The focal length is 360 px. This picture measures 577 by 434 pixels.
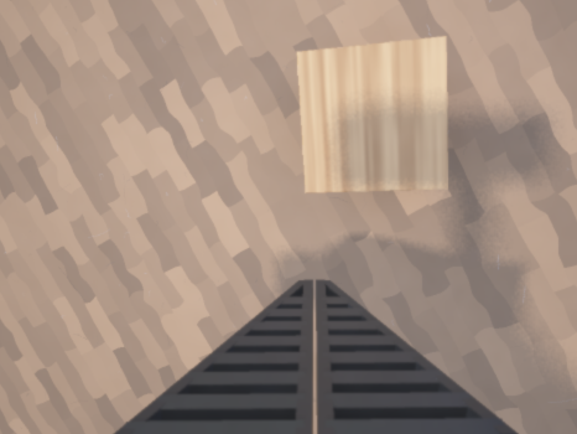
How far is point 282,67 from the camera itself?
0.172 metres

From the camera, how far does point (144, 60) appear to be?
0.624 feet

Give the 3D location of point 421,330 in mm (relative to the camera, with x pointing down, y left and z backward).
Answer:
(57, -69, -184)

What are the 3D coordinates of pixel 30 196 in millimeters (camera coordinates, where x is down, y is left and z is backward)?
(-13, 154, -229)

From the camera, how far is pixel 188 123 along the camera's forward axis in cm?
19.2

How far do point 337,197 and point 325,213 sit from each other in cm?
1.1

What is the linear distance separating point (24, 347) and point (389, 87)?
0.278 metres

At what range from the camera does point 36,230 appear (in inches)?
9.17

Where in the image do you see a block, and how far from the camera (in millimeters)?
(375,117), 119 millimeters

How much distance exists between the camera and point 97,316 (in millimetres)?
235

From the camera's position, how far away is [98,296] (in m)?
0.232

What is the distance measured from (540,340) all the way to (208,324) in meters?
0.173

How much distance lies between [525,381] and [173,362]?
191mm

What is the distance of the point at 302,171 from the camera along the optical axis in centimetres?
18.1

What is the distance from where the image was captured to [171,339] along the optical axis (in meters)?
0.225
